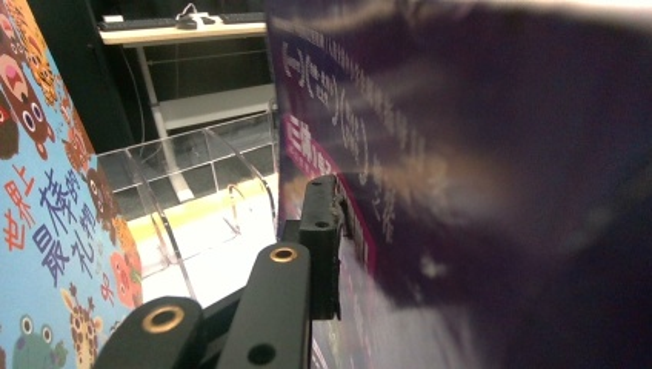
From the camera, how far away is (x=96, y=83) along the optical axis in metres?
1.33

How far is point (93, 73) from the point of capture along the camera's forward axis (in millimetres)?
1319

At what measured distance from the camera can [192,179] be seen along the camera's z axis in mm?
367

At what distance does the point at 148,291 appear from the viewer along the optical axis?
32.1cm

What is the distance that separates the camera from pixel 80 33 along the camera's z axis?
1.27 m

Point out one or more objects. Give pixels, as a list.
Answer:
- colourful picture book [39, 229]
- clear acrylic stand [191, 177]
